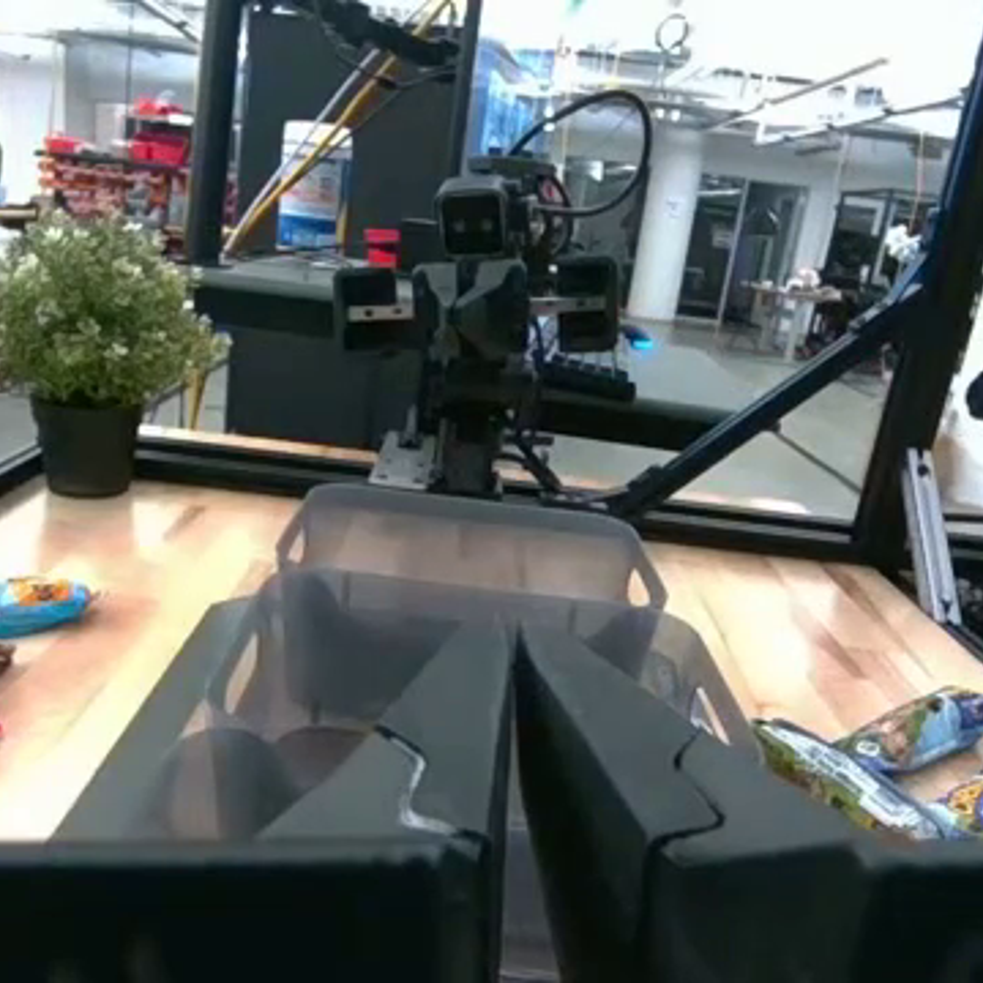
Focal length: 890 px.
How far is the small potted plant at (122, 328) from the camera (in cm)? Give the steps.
Real span: about 15.0 cm
Opposite edges: (29, 392), (187, 285)
Span in pixels = sqrt((187 - 29)^2 + (392 - 285)^2) = 191 px
Distance = focal length * real span / span in pixels = 890 * 15.0 / 191 = 69.9 cm
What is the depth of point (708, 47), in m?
3.657
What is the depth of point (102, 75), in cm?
341.9
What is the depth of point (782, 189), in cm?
379.8
